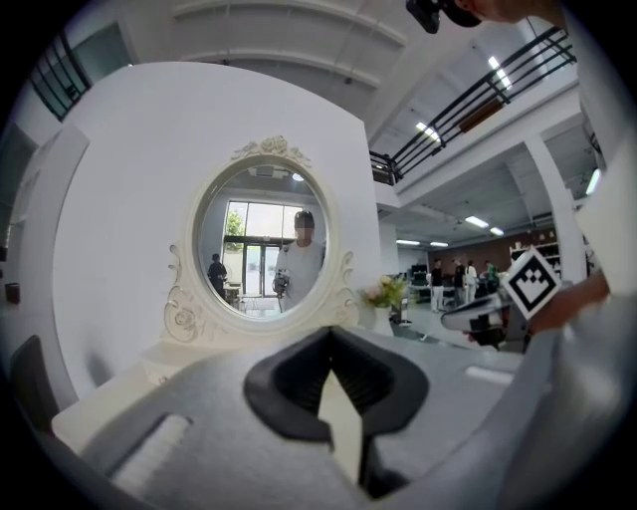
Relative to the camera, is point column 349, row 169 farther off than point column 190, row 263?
Yep
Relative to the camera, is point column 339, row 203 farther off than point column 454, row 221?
Nope
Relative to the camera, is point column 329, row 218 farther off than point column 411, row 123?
Nope
